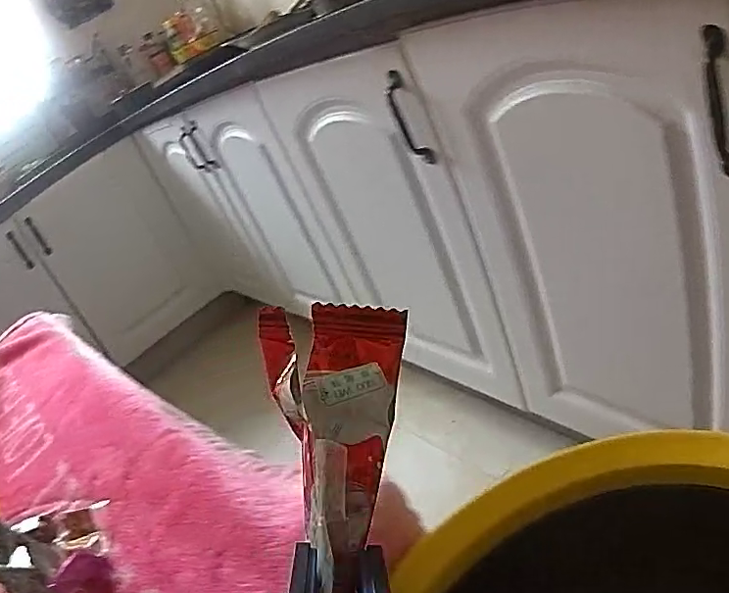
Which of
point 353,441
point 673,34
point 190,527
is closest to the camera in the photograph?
point 353,441

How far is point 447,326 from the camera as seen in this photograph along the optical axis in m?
0.974

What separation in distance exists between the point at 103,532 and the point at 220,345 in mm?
1482

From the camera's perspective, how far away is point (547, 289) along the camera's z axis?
2.363 feet

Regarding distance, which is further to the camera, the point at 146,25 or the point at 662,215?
the point at 146,25

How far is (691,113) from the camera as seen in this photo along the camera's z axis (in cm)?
43.2

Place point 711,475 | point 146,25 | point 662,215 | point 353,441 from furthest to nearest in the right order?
point 146,25 > point 662,215 > point 711,475 > point 353,441

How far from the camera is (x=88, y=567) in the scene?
0.839 feet

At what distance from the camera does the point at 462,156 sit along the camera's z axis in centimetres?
69.7

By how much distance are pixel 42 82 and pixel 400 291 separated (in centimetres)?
170.2

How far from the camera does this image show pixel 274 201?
121.2 centimetres

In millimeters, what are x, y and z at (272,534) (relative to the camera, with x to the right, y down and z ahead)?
(-43, 111, 264)

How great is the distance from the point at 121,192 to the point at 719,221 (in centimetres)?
158.3

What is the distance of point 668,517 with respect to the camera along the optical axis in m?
0.269

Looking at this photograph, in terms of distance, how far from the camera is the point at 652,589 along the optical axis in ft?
0.957

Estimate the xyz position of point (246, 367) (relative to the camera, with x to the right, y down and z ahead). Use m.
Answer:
(-0.317, 0.186, 1.591)

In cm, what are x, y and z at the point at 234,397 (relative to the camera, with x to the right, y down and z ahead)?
(-33.0, 25.2, 149.0)

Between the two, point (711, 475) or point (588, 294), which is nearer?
point (711, 475)

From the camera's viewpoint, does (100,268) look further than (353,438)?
Yes

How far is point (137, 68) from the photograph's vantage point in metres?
2.022

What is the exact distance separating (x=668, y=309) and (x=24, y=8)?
90.74 inches

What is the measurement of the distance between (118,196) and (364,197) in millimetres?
1022

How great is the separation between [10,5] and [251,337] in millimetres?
1608
